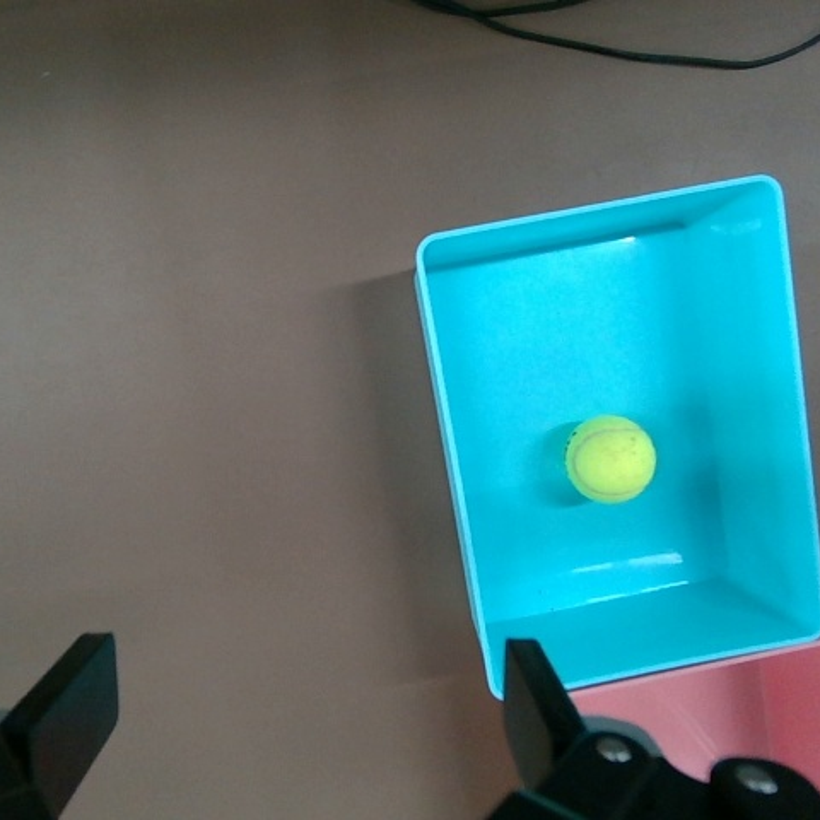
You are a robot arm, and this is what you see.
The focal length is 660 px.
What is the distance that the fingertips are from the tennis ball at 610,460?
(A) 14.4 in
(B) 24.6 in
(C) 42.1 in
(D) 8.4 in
A
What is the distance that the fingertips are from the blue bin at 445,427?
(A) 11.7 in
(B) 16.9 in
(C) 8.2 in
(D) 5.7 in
A
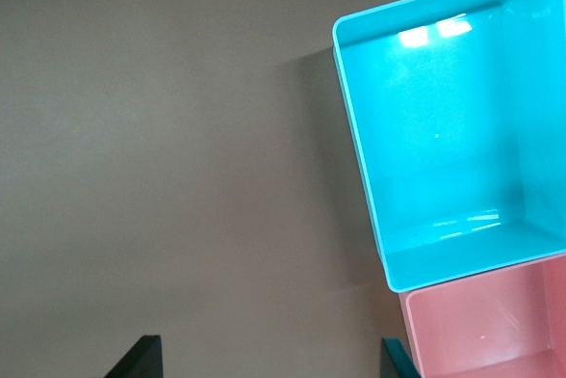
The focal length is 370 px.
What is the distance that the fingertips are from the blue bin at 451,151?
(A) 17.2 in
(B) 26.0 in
A
